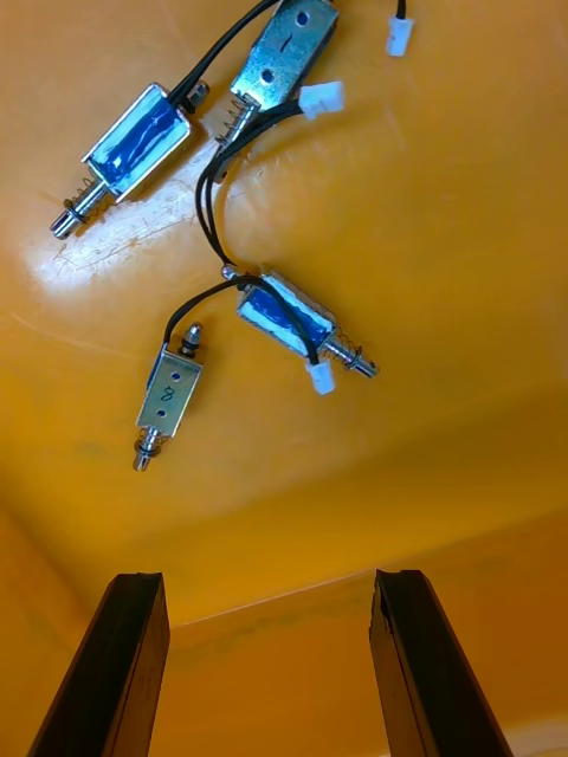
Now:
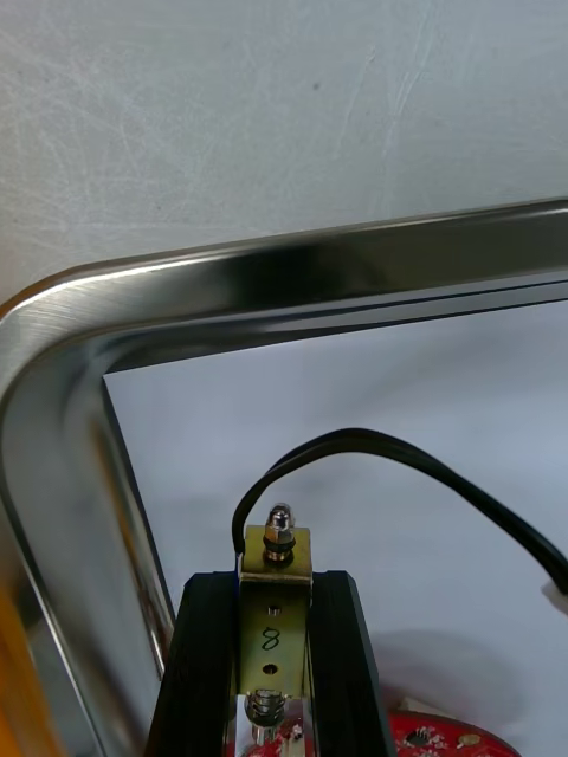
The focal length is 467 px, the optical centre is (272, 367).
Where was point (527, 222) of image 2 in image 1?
out of view
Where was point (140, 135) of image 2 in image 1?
out of view
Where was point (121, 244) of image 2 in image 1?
out of view
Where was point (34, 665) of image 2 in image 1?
out of view
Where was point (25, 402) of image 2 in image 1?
out of view
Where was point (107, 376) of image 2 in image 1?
out of view
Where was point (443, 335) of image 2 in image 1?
out of view
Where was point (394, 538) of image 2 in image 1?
out of view
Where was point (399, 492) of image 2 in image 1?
out of view
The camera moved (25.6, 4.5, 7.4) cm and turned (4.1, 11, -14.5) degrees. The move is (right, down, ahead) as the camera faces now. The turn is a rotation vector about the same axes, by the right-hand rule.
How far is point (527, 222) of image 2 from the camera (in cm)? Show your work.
In image 1: out of view, so can't triangulate
Estimated depth ≈ 7.5 cm
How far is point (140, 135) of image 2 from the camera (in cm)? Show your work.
In image 1: out of view, so can't triangulate
Estimated depth ≈ 9.5 cm
